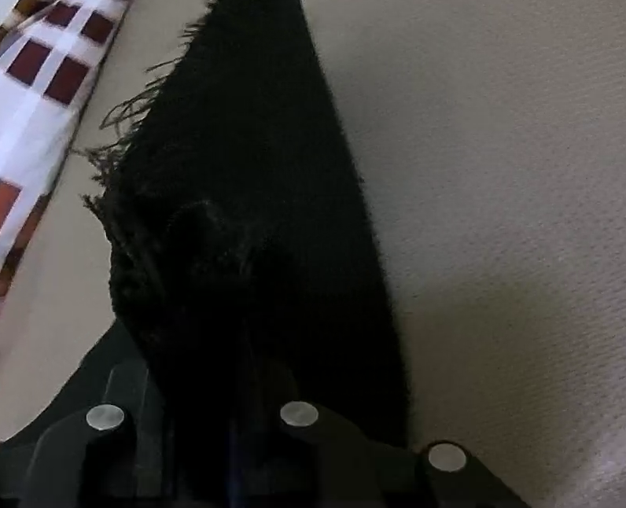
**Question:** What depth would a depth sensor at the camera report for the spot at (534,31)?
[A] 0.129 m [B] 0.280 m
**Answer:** A

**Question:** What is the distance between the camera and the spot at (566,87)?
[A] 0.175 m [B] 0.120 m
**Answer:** B

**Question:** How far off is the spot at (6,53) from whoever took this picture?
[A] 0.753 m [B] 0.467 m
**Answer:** B

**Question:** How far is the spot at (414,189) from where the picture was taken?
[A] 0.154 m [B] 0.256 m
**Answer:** A

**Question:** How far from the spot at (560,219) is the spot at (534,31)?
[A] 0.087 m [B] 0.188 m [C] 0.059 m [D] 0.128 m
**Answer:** C

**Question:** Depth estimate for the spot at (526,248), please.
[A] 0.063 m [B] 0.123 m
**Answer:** B

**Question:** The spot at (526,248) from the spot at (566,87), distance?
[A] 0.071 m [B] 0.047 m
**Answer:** B

